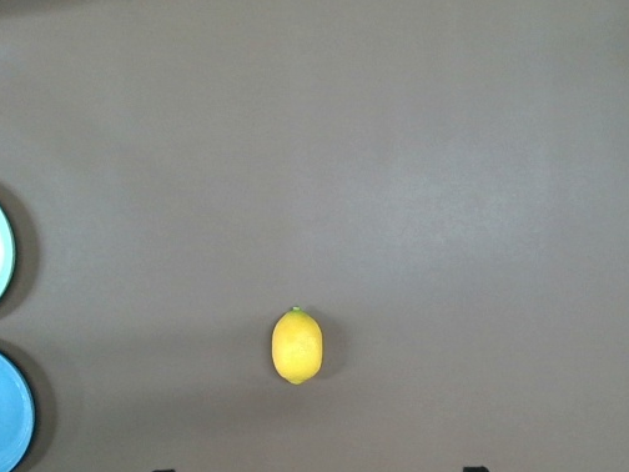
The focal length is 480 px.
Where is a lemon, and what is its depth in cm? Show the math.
Position in the image: (297, 347)
Endpoints: (297, 307), (297, 383)
Apparent size = 383 - 307 = 76 px
Real size ≈ 9.1 cm
Distance = focal length * real size / apparent size = 480 * 9.1 / 76 = 57.5 cm
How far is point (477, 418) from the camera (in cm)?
62.2
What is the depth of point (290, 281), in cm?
61.3
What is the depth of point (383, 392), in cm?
62.2
